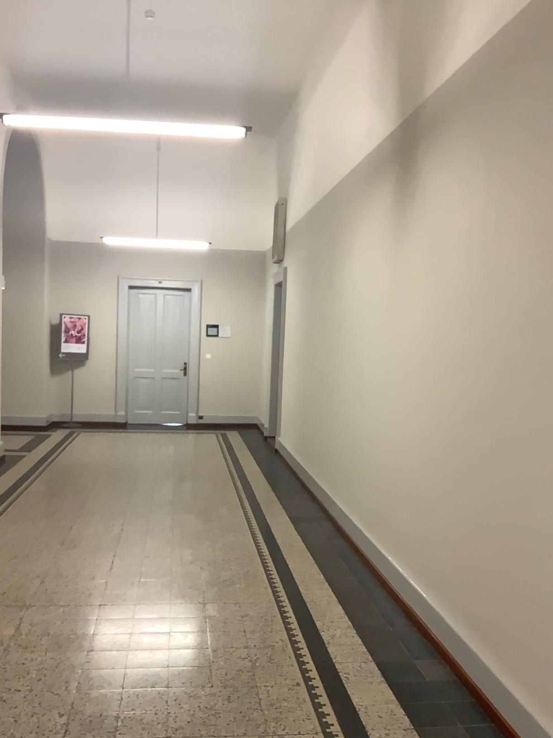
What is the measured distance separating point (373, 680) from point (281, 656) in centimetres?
48

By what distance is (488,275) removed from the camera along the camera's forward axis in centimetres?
335

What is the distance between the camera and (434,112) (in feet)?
13.5

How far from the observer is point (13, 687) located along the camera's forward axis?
123 inches

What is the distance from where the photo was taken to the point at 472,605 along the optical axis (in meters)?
3.39

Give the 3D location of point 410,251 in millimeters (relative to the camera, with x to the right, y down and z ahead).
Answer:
(828, -722, 4495)

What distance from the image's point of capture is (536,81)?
2940 mm

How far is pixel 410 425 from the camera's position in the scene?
4385 mm

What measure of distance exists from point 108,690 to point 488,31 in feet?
11.4

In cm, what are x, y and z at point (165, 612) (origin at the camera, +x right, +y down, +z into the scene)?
(-62, 136, 404)

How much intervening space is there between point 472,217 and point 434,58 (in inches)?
46.6

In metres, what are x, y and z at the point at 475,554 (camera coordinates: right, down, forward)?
(0.92, 0.86, 3.37)

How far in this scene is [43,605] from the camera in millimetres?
4038

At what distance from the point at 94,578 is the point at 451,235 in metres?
2.96

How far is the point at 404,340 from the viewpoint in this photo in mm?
4575

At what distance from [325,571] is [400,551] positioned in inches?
25.2

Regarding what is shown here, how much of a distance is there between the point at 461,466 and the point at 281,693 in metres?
1.36

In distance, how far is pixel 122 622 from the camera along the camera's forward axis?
386cm
